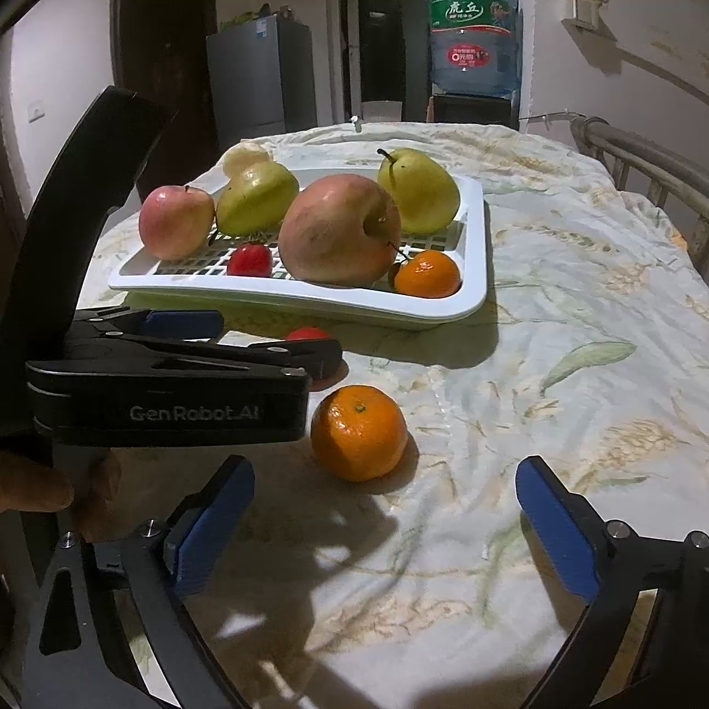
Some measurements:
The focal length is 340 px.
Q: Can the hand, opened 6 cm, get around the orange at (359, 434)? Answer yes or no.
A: yes
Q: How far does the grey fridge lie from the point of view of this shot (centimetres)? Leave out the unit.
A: 148.4
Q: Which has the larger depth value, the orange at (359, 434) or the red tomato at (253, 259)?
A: red tomato
